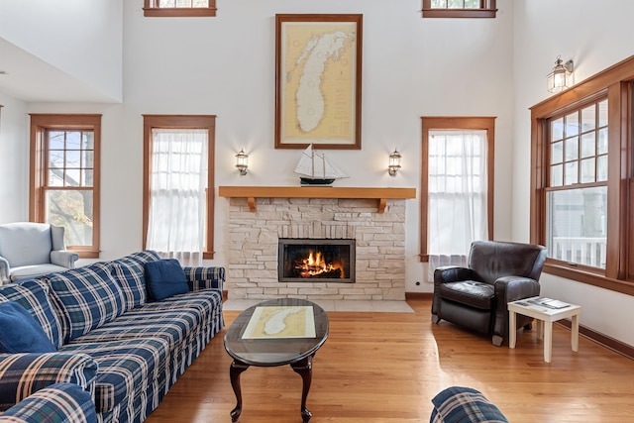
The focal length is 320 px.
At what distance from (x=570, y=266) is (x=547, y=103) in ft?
6.18

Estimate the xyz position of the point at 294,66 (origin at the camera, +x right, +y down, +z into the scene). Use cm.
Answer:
(-31, -199, 442)

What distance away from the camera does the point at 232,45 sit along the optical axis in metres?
4.43

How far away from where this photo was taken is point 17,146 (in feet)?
14.2

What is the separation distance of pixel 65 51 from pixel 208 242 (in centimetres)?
267

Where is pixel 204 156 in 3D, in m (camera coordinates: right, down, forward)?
(-1.57, -0.78, 4.49)

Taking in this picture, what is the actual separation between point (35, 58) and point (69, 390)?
11.6 ft

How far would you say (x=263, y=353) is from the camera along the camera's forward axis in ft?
5.85

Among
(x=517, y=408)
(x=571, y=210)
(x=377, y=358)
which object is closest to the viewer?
(x=517, y=408)

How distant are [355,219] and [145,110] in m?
3.28

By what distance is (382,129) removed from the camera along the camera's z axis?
4.45 m

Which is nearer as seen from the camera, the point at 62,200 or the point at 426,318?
the point at 426,318

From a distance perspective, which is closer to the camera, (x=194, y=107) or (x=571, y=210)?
(x=571, y=210)

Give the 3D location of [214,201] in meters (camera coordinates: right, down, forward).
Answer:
(-1.43, -0.14, 4.49)

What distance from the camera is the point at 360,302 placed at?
424 centimetres

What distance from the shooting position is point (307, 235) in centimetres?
440

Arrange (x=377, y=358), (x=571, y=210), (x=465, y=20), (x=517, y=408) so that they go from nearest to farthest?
1. (x=517, y=408)
2. (x=377, y=358)
3. (x=571, y=210)
4. (x=465, y=20)

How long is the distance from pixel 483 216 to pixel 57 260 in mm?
5568

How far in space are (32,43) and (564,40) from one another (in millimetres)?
5404

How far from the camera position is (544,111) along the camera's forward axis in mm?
3799

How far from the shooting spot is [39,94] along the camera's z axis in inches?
163

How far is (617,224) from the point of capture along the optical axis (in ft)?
9.46
